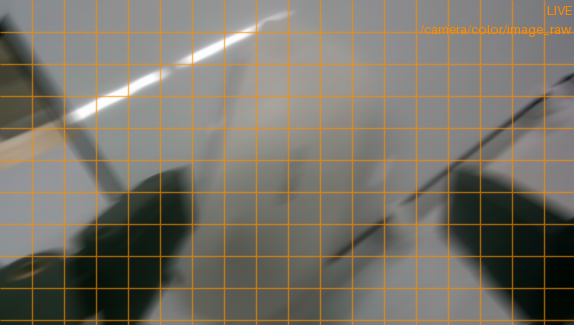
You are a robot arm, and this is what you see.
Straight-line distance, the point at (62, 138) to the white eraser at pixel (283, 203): 28.7 cm.
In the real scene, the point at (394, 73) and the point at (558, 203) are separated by 14.8 cm, point to point.
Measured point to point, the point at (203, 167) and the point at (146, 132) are 2.9 cm apart.
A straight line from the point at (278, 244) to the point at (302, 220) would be 1.6 cm long.
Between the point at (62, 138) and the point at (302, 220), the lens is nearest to the point at (302, 220).
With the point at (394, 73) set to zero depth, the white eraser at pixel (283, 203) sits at -4.3 cm.
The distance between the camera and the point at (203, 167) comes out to 13.9 cm.
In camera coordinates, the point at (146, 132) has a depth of 13.1 cm.
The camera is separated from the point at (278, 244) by 13.1 cm.
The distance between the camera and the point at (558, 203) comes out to 20.0 cm.
